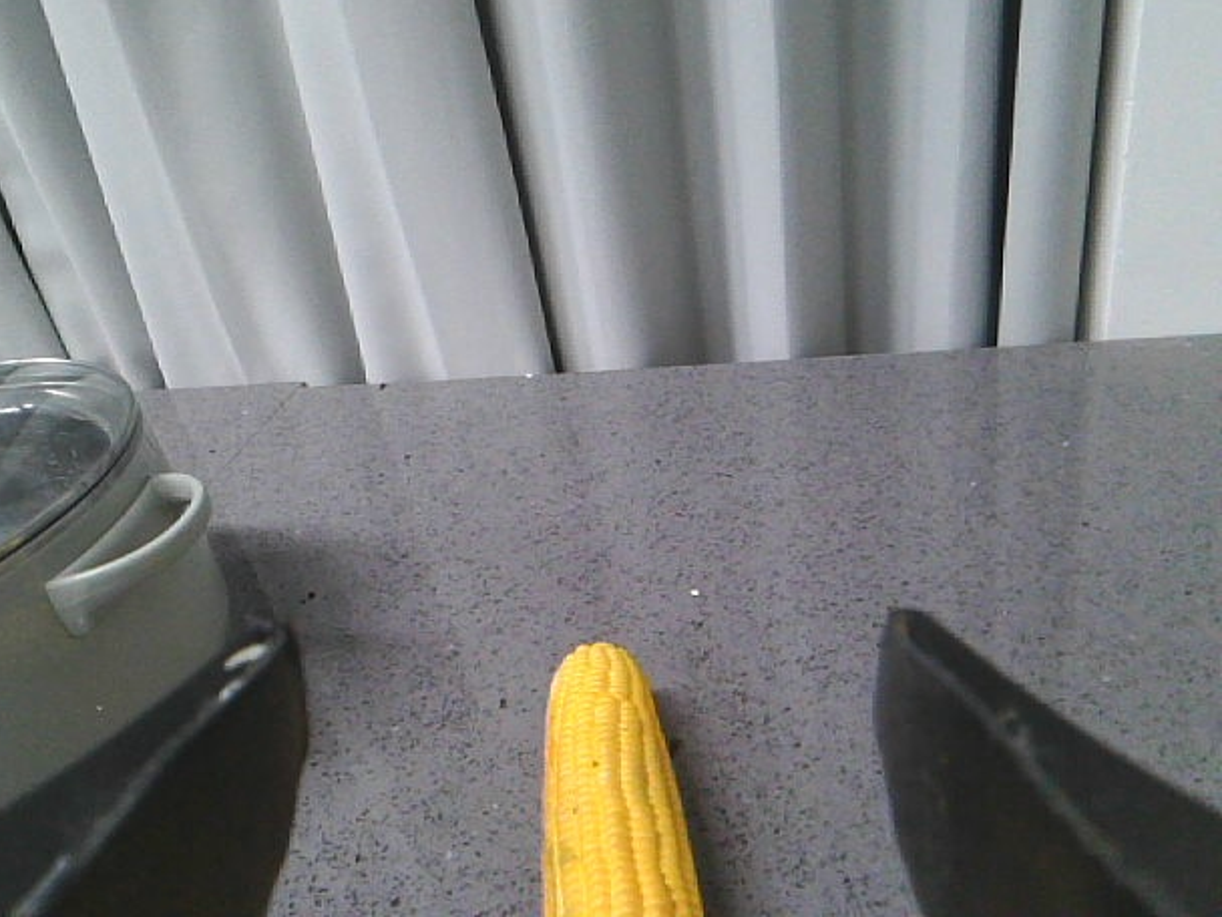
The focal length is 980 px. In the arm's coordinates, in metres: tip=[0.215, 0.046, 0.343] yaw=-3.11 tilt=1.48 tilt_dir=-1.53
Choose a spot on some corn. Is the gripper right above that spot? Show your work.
Corn: pixel (616, 845)
Spot straight below the gripper: below the picture
Gap right in the picture ≈ -0.022 m
Gap up in the picture ≈ 0.126 m
Picture right, in the arm's axes = (cos(yaw), sin(yaw)) = (cos(-3.11), sin(-3.11)) = (-1.000, -0.032)
Picture up, in the arm's axes = (-sin(yaw), cos(yaw)) = (0.032, -1.000)
Move = gap right × picture right + gap up × picture up = -0.022 × (-1.000, -0.032) + 0.126 × (0.032, -1.000) = (0.026, -0.125) m
Target = tip + move = (0.215, 0.046) + (0.026, -0.125) = (0.241, -0.079) m
Distance to move = √(0.026² + (-0.125)²) = 0.128 m
Lined up (within 0.02 m)? 0.128 ≥ 0.02, so no
